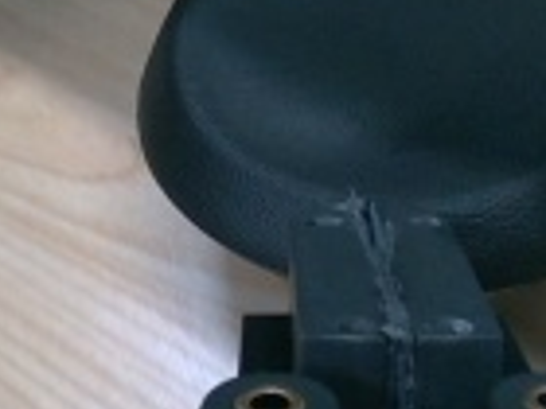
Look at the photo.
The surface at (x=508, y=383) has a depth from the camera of 74 millimetres.
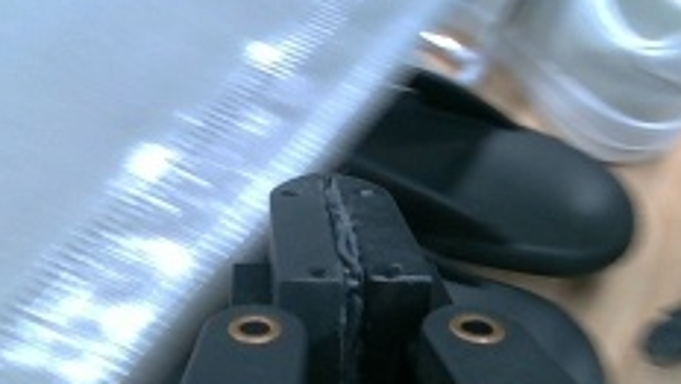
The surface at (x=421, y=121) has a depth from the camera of 343 millimetres.
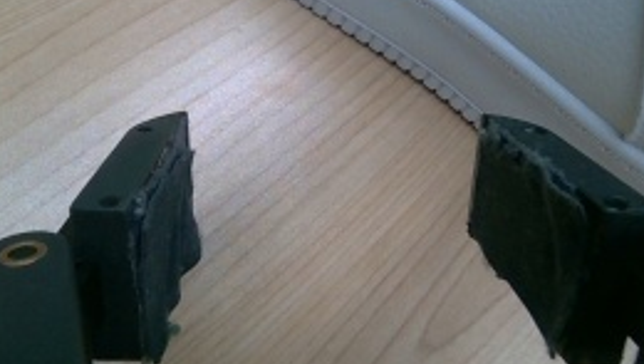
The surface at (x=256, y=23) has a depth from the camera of 157 millimetres.
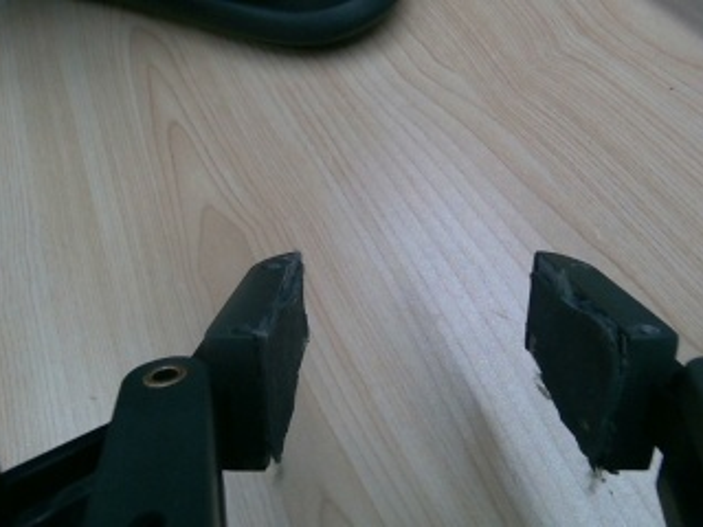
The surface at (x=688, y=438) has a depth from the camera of 63 millimetres.
